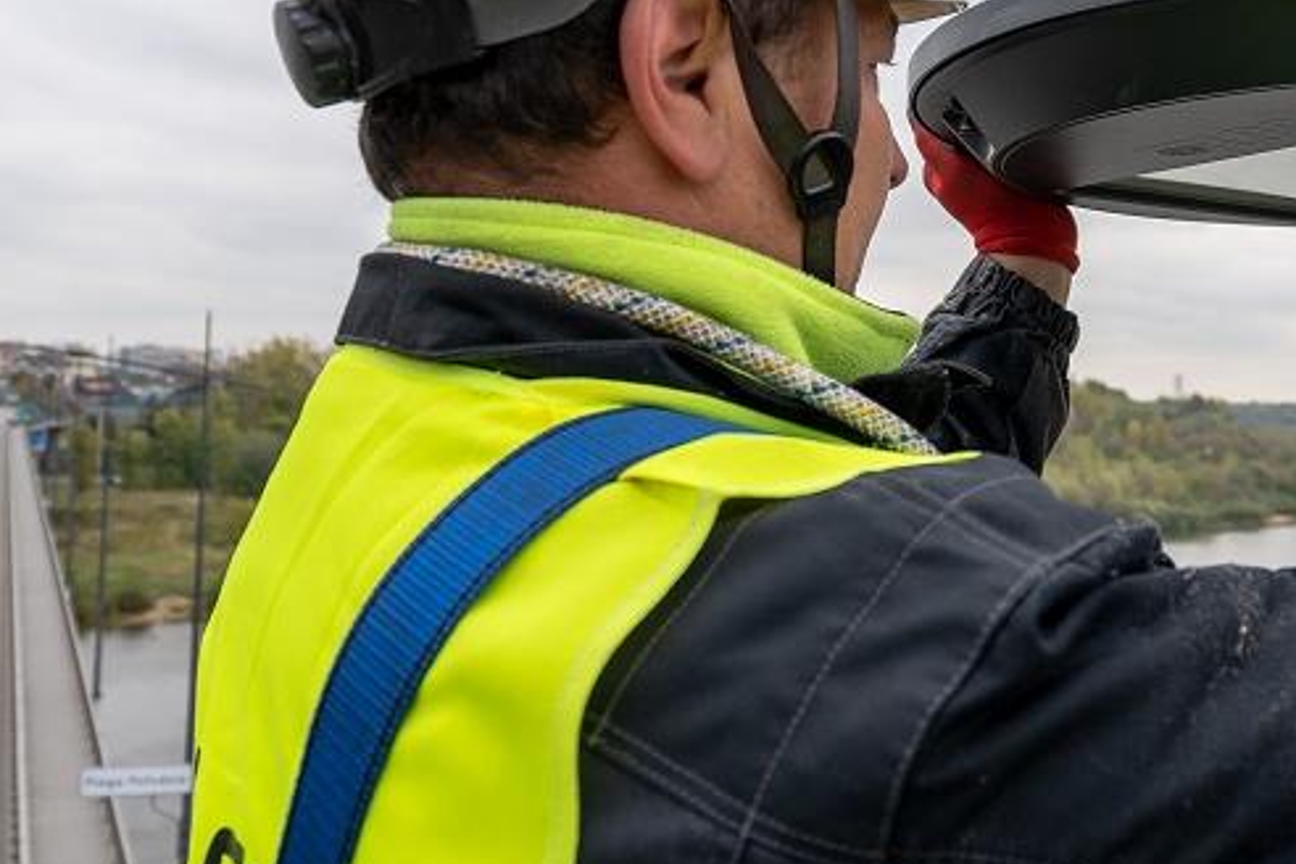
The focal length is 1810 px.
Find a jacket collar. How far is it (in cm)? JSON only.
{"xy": [586, 333], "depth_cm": 68.0}
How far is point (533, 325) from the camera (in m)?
0.682
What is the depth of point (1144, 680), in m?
0.568
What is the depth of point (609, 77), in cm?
74.2
